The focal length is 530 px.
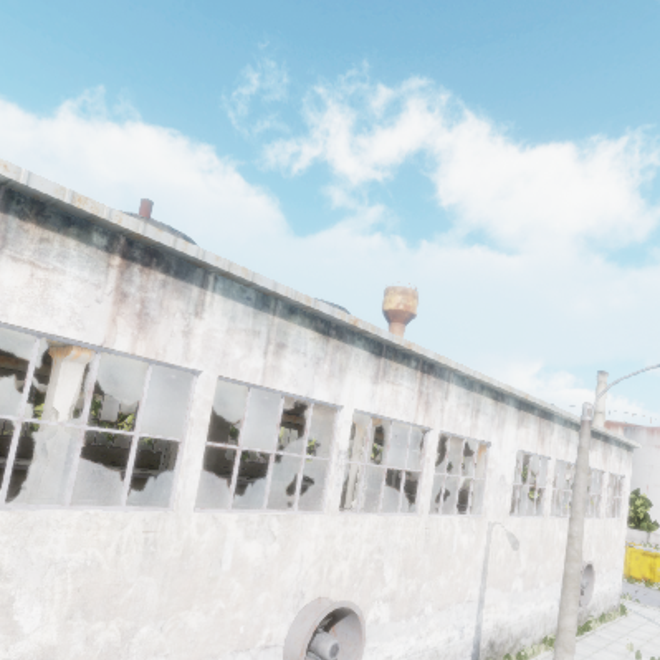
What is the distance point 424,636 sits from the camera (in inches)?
586

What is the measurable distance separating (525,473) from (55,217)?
199ft

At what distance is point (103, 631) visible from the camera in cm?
830

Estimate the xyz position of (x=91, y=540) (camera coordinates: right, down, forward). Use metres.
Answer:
(-3.83, 3.43, 8.31)

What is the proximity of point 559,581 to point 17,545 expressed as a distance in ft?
75.7

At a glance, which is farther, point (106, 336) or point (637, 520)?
point (637, 520)

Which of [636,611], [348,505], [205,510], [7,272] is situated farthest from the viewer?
[636,611]

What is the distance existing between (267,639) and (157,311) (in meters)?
7.22

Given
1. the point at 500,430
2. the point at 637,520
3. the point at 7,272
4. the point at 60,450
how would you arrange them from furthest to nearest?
the point at 637,520, the point at 500,430, the point at 60,450, the point at 7,272

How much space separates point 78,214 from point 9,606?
590cm

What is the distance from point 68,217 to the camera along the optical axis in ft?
27.9

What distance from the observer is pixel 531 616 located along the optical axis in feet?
67.3

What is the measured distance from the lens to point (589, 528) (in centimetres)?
2584

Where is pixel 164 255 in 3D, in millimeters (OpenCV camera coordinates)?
(-2897, -1239, 9614)

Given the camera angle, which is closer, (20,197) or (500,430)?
(20,197)

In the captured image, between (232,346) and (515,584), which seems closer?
(232,346)

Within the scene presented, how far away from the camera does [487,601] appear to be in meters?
17.8

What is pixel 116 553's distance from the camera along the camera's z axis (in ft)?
28.1

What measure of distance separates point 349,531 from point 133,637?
5647mm

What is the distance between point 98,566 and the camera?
834 centimetres

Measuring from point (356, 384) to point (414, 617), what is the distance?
7.39m

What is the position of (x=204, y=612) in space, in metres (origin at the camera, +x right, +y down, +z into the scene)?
(-2.41, 5.46, 9.66)

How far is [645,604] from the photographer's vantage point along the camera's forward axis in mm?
32388
